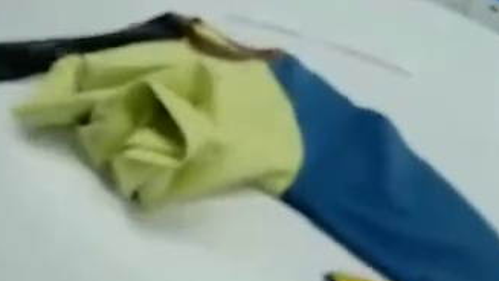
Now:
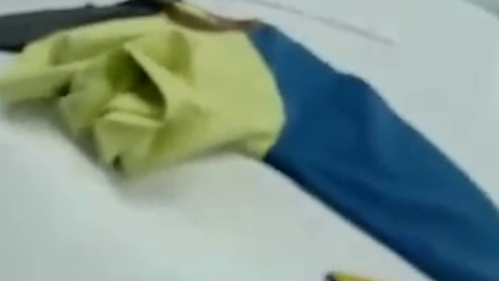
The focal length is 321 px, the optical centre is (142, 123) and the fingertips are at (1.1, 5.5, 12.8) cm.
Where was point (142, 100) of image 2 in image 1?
[162, 136]
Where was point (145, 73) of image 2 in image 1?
[166, 109]
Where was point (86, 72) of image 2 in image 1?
[106, 103]
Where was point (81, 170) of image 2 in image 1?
[98, 198]
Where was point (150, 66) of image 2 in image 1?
[171, 101]
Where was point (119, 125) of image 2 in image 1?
[139, 163]
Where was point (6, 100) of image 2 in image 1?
[27, 124]
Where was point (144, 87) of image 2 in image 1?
[164, 123]
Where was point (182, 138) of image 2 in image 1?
[201, 174]
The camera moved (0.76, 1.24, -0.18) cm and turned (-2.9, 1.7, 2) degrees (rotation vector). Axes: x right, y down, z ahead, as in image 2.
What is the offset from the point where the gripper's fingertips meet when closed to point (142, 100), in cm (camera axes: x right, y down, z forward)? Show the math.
In image 1: (162, 136)
Lens distortion: small
Corrected for the turn = (162, 136) rotated by (2.9, -1.7, -2) degrees = (153, 119)
Shift in y = 119 - 100 = 19 px
Pixels from centre = 119 - 123 = -4 px
Depth = (focal length · move down - pixels from centre · move ahead) / shift = (321 · 1.24 - (-4) · (-0.18)) / 19 = (398.04 - 0.72) / 19 = 397.32 / 19 = 20.9 cm
Right of the camera = (x - centre x) · depth / focal length = (142 - 142) · 20.9 / 321 = 0.0 cm
Down from the camera = (y - centre y) · depth / focal length = (100 - 123) · 20.9 / 321 = -1.5 cm
Offset = (right, down, depth) - fingertips = (0.0, -1.5, 20.9) - (1.1, 5.5, 12.8) = (-1.1, -7.0, 8.1) cm
Would closing now pinch that exact spot? no
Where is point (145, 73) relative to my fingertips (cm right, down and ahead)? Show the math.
In image 1: (166, 109)
Lens distortion: small
Corrected for the turn = (166, 109) rotated by (2.9, -1.7, -2) degrees = (156, 92)
Shift in y = 92 - 73 = 19 px
Pixels from centre = 92 - 123 = -31 px
Depth = (focal length · move down - pixels from centre · move ahead) / shift = (321 · 1.24 - (-31) · (-0.18)) / 19 = (398.04 - 5.58) / 19 = 392.46 / 19 = 20.7 cm
Right of the camera = (x - centre x) · depth / focal length = (145 - 142) · 20.7 / 321 = 0.2 cm
Down from the camera = (y - centre y) · depth / focal length = (73 - 123) · 20.7 / 321 = -3.2 cm
Offset = (right, down, depth) - fingertips = (0.2, -3.2, 20.7) - (1.1, 5.5, 12.8) = (-0.9, -8.7, 7.9) cm
Would closing now pinch that exact spot? no
